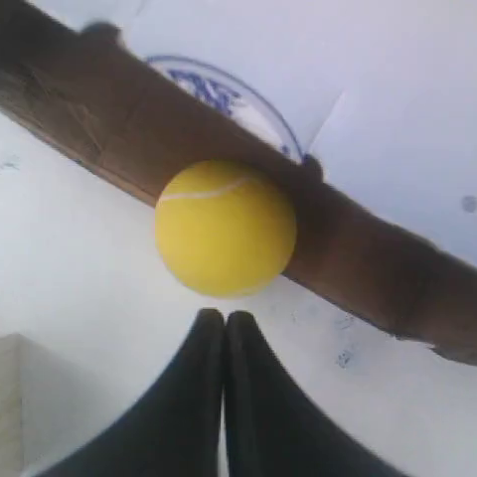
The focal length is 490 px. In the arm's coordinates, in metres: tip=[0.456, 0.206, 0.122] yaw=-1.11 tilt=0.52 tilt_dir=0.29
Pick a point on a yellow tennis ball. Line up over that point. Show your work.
Yellow tennis ball: at (225, 223)
Going straight down, the gripper lands at: (195, 322)
Offset right in the picture ~ 0.006 m
Offset up in the picture ~ 0.038 m
Picture right, in the arm's axes = (cos(yaw), sin(yaw)) = (cos(-1.11), sin(-1.11)) = (0.445, -0.896)
Picture up, in the arm's axes = (-sin(yaw), cos(yaw)) = (0.896, 0.445)
Move = offset right * picture right + offset up * picture up = 0.006 * (0.445, -0.896) + 0.038 * (0.896, 0.445) = (0.037, 0.012) m
Goal = tip + move = (0.456, 0.206) + (0.037, 0.012) = (0.493, 0.218) m
Distance to move = sqrt(0.037**2 + 0.012**2) = 0.039 m
Already lined up (within 0.02 m)? 0.039 >= 0.02, so no
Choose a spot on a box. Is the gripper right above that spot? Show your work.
Box: at (83, 93)
Going straight down, the gripper lands at: (195, 322)
Offset right in the picture ~ -0.055 m
Offset up in the picture ~ 0.104 m
Picture right, in the arm's axes = (cos(yaw), sin(yaw)) = (cos(-1.11), sin(-1.11)) = (0.445, -0.896)
Picture up, in the arm's axes = (-sin(yaw), cos(yaw)) = (0.896, 0.445)
Move = offset right * picture right + offset up * picture up = -0.055 * (0.445, -0.896) + 0.104 * (0.896, 0.445) = (0.069, 0.096) m
Goal = tip + move = (0.456, 0.206) + (0.069, 0.096) = (0.525, 0.302) m
Distance to move = sqrt(0.069**2 + 0.096**2) = 0.118 m
Lined up (within 0.02 m)? 0.118 >= 0.02, so no
